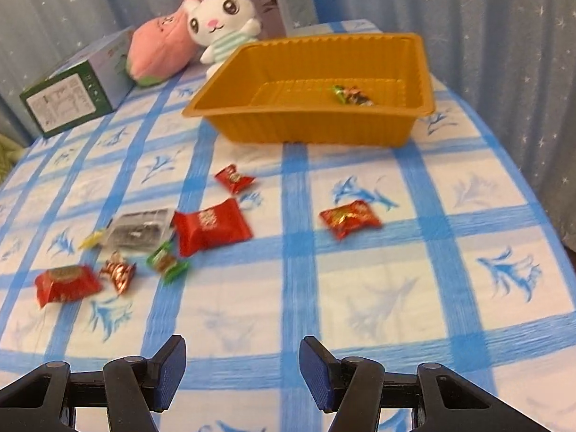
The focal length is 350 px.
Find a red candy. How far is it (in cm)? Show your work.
Position in the image: (349, 218)
Edge pixels: (345, 204), (354, 232)
Size in pixels = √((354 - 345)² + (232 - 204)²) = 29 px
Physical size ≈ 2.5 cm
Distance from the camera = focal length · physical size / size in pixels = 350 · 2.5 / 29 = 30.2 cm
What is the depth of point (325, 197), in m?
0.328
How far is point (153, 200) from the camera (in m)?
0.406
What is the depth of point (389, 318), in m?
0.235
